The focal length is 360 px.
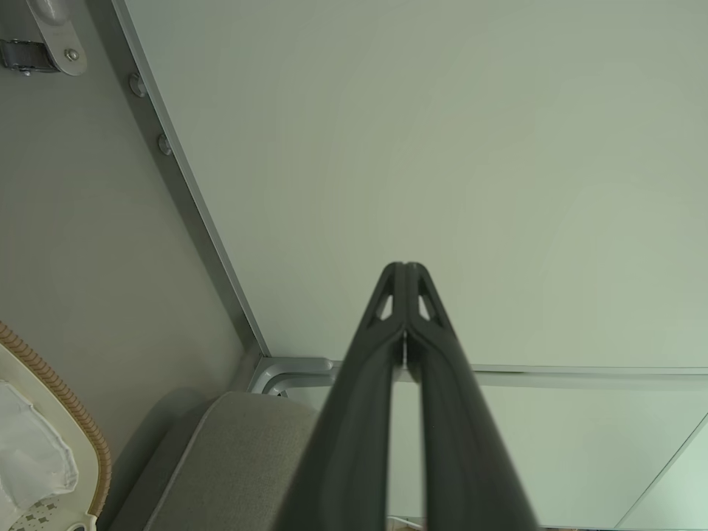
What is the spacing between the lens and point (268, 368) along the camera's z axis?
3.138 feet

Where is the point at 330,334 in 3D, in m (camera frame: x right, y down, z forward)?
(-0.050, 0.162, 0.865)

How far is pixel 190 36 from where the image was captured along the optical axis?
0.52 meters

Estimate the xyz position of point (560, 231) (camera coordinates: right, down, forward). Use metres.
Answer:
(0.361, -0.058, 0.590)

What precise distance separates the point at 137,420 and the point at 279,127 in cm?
54.9

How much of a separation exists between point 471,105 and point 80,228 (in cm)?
59.3

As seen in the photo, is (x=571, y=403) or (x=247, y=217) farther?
(x=571, y=403)

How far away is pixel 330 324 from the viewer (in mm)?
842

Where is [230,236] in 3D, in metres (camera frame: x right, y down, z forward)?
(-0.237, -0.058, 0.732)

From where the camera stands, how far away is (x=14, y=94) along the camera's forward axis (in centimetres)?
45.7

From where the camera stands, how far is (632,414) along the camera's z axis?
0.85 m

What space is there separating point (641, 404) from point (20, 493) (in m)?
1.16

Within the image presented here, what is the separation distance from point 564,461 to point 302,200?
42.72 inches

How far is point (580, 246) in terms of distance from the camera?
23.63 inches

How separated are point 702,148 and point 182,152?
820mm

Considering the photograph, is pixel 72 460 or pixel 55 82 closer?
pixel 72 460

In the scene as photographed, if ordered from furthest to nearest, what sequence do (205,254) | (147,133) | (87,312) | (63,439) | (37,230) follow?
(205,254) > (147,133) > (87,312) > (37,230) > (63,439)

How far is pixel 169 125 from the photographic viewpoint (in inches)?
24.06

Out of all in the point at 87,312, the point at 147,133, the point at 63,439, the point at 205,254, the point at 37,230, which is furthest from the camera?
the point at 205,254

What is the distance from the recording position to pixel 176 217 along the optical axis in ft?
2.43

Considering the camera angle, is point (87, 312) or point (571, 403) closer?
point (87, 312)

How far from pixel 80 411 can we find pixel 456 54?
1.993 ft

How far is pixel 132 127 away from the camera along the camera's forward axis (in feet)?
2.10
